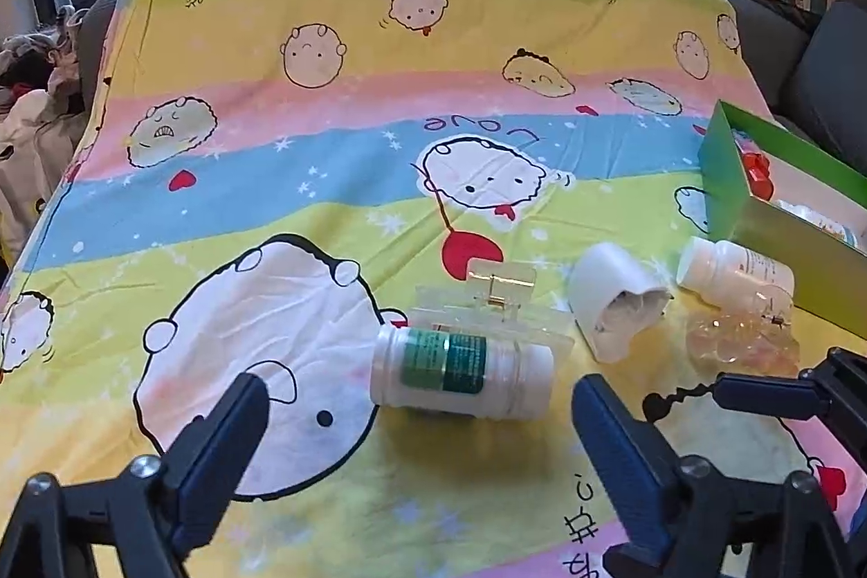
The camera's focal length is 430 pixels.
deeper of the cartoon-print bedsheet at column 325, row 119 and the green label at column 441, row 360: The cartoon-print bedsheet
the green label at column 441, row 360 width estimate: 1.4 inches
